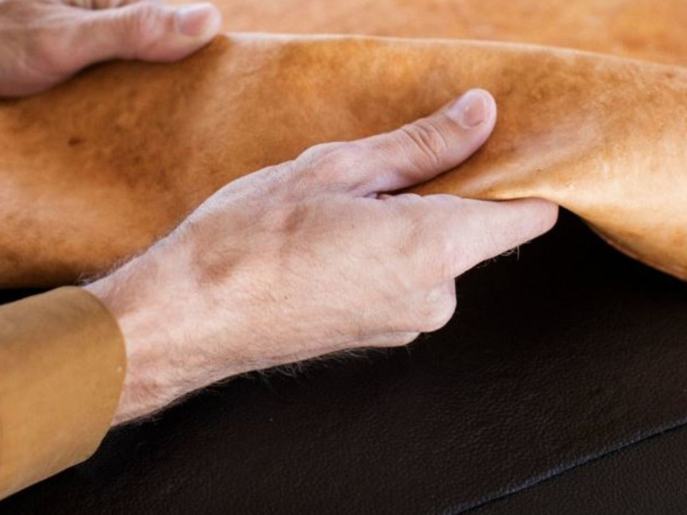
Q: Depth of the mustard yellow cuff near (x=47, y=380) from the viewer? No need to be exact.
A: about 27 in
